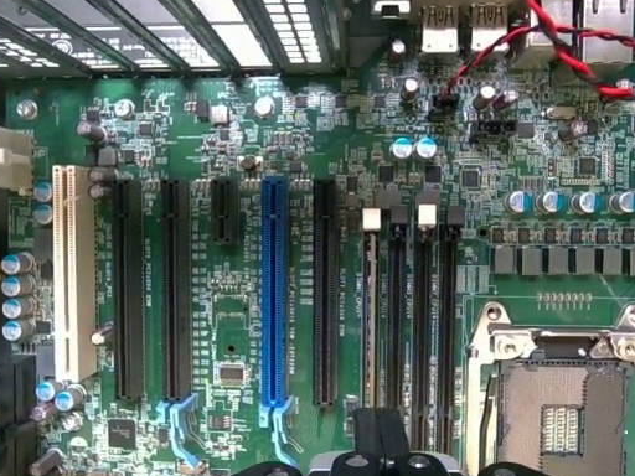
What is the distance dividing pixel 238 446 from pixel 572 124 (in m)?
0.185

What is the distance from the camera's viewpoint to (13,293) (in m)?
0.203

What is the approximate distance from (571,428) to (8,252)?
24.5cm

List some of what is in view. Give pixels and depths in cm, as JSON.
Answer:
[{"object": "white latch", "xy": [372, 217], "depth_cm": 17.9}, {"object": "ram", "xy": [372, 310], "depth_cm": 19.7}]

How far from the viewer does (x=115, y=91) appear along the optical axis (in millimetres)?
206

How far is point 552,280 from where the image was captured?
19.1 cm

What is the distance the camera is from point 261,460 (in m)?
0.205

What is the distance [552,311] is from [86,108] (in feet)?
0.686

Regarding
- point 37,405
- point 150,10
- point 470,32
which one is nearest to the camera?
point 150,10

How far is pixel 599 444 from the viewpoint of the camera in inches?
7.46

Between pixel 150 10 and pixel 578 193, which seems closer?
pixel 150 10

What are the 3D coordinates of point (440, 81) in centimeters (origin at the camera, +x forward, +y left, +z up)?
(19.2, -4.9, 6.2)

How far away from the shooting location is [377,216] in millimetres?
179

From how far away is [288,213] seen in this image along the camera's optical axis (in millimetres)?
198

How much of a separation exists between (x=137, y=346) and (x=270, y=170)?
0.091 m

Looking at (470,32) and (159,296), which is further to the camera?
(159,296)

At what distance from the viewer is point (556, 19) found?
161 mm

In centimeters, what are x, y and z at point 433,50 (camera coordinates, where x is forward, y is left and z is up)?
(17.8, -4.3, 6.9)
